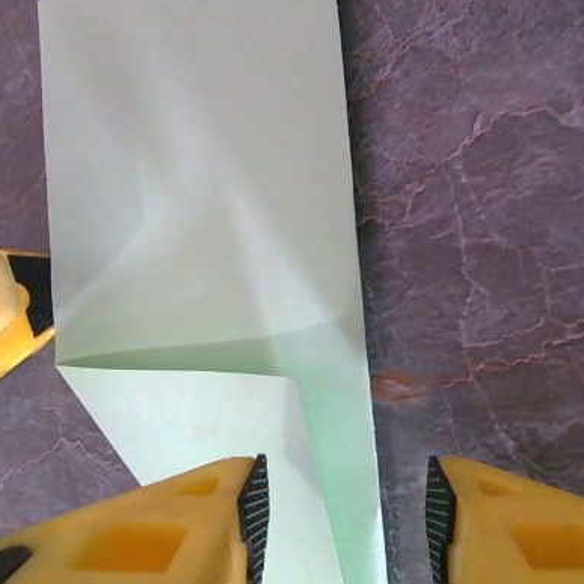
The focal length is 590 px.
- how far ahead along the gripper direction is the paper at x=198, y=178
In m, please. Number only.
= 0.059
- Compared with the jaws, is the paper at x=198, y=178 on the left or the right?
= left
